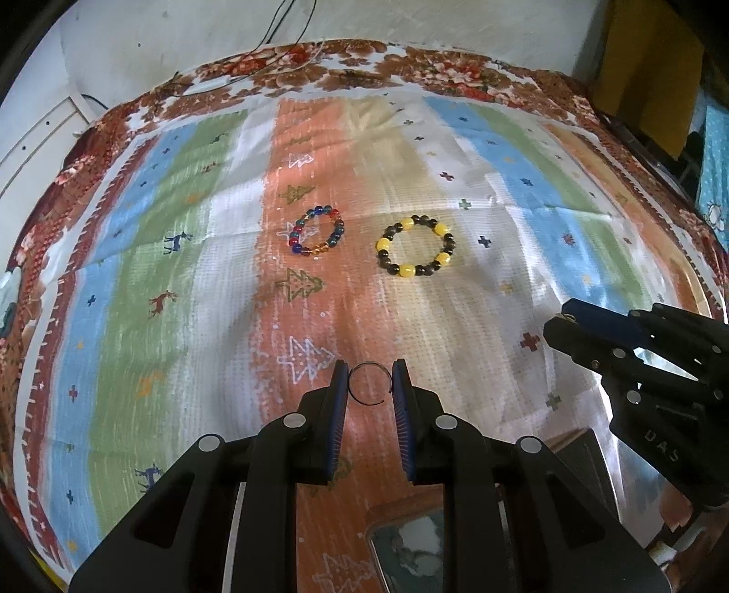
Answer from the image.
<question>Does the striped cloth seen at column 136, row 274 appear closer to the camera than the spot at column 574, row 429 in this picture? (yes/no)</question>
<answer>No.</answer>
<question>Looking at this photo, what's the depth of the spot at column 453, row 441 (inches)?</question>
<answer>I'd estimate 2.7 in.</answer>
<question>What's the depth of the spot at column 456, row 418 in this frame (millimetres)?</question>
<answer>77 mm.</answer>
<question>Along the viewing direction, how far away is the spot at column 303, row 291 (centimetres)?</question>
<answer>Somewhere near 23.4 cm.</answer>
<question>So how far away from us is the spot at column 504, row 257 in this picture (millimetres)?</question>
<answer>That's 265 mm.</answer>
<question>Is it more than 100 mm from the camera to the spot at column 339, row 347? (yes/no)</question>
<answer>Yes.</answer>
